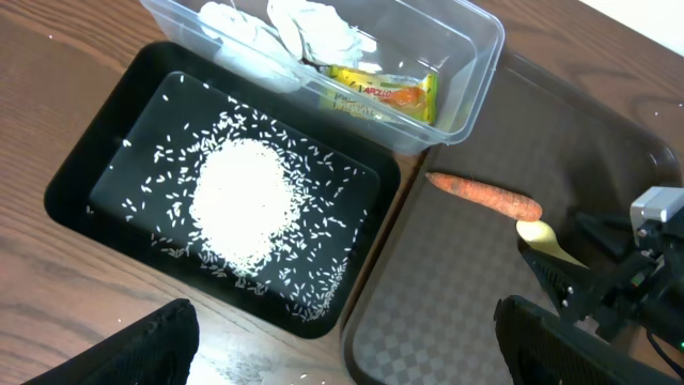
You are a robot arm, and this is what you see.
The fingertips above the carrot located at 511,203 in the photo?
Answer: No.
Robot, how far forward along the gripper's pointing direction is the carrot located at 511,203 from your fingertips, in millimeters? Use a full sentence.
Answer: Moving straight along its axis, the tool tip reaches the level of the carrot located at 511,203 after 267 mm.
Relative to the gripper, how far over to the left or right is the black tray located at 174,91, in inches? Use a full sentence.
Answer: The sideways correction needed to align the end effector with the black tray located at 174,91 is 6.8 in left.
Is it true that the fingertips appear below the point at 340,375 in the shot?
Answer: No.
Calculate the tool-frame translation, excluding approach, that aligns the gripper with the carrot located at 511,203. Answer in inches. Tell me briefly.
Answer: The gripper should go 7.2 in right and 4.2 in down.
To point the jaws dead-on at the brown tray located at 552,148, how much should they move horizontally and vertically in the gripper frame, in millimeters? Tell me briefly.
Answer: The gripper should go 250 mm right and 62 mm down.
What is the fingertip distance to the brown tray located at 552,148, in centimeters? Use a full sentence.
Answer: The distance separating the brown tray located at 552,148 from the fingertips is 41.7 cm.
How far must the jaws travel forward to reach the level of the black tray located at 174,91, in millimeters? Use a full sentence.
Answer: Moving straight along its axis, the tool tip reaches the level of the black tray located at 174,91 after 291 mm.
